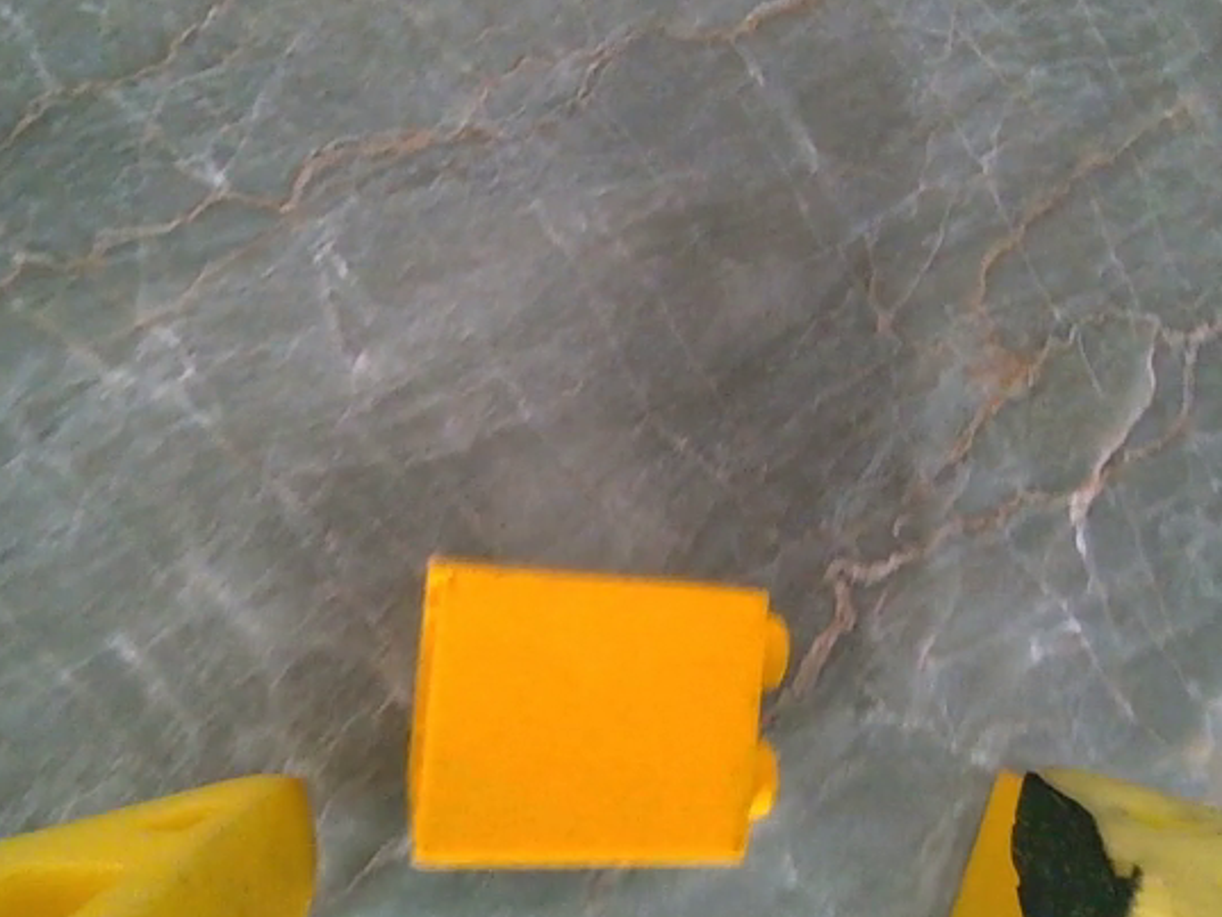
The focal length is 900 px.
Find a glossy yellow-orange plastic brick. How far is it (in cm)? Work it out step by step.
Location: (585, 736)
Opposite edges: (584, 865), (609, 575)
Size in the image = sqrt((609 - 584)**2 + (865 - 575)**2) = 291 px
True size ~ 3.3 cm
Depth = focal length * true size / size in the image = 900 * 3.3 / 291 = 10.2 cm
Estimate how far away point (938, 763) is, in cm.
14.7
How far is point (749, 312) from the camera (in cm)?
14.1
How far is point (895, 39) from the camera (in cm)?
15.0
